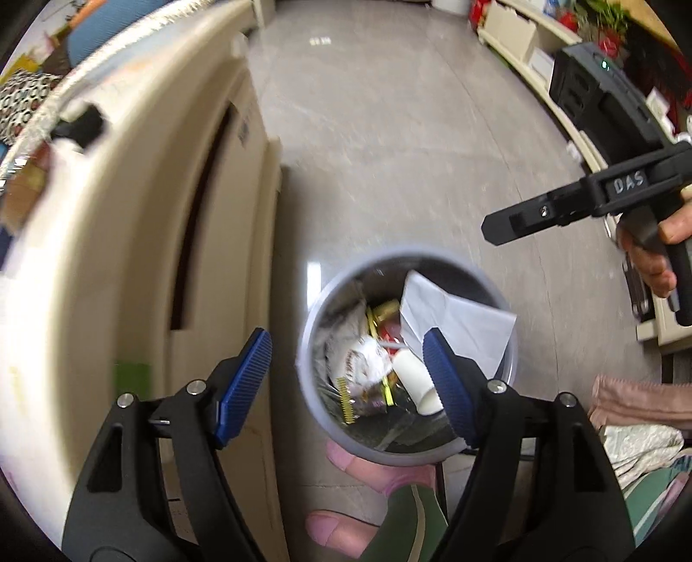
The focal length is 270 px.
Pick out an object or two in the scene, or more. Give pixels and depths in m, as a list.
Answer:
- beige plastic cabinet (129, 259): 0.142 m
- grey round trash bin (302, 359): 0.245 m
- white paper sheet (454, 320): 0.260 m
- white paper cup (414, 376): 0.328 m

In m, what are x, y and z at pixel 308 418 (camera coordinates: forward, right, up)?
(0.439, -0.075, -0.277)

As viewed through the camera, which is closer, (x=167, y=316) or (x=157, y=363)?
(x=157, y=363)

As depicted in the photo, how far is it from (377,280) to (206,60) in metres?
0.338

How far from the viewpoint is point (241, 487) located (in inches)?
10.22

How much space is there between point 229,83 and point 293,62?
2.808ft

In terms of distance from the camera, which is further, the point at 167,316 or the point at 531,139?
the point at 531,139

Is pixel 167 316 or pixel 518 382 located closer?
pixel 167 316

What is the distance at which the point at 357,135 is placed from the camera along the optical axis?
67.8 centimetres

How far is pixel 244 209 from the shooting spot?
395 millimetres

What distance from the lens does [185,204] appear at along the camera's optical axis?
0.736ft

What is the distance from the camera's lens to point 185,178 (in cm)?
21.9

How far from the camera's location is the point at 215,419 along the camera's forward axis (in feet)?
0.200

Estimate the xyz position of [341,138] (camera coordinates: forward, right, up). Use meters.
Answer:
(0.674, -0.018, 0.361)

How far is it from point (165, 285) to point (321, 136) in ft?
2.038

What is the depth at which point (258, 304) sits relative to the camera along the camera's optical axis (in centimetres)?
42.3

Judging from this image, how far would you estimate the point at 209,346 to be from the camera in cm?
25.8

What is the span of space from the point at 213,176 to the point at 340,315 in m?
0.234
